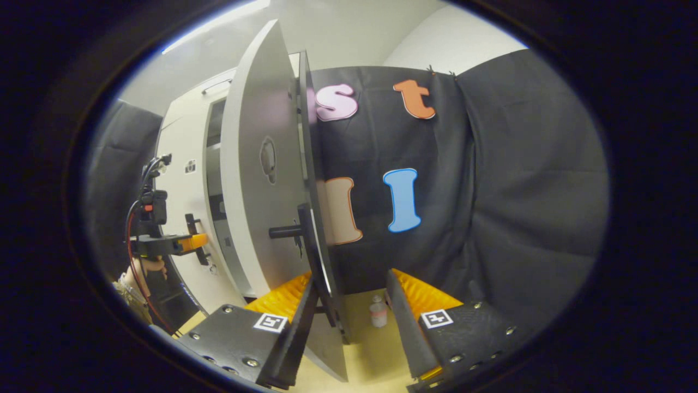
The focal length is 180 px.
Is the point at [371, 130] less than 90 cm from the camera? Yes.
Is the point at [357, 250] at less than 100 cm from the camera? Yes.
Please report the distance between the lens and the point at [385, 225]. Tell me briefly. The camera is 67.7 cm from the point at [385, 225].
What's the depth of the point at [296, 73] in this frame? Tell me briefly. Approximately 28.8 cm.
Tell me the distance between the point at [416, 108] and the point at [385, 225]. Tell me briefly. ~60.8 cm
what is distance of the point at [376, 228] to the camera
Tell me briefly. About 67.4 cm from the camera.
Which lies at a shorter distance from the camera: the point at [344, 333] or the point at [416, 108]? Tell me briefly. It's the point at [344, 333].
